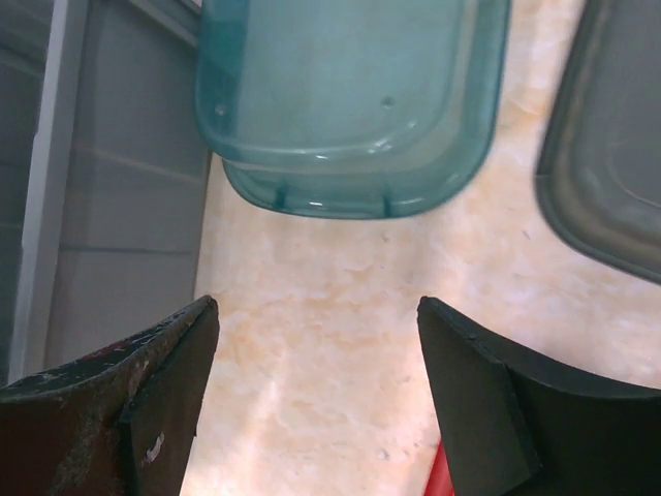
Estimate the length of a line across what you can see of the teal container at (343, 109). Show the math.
True size ≈ 22.9 cm
Edges: (195, 109), (496, 109)
Size in pixels = 496 − 195 = 301 px
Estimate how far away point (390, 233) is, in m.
0.332
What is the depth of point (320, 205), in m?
0.356
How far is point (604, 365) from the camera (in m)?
0.271
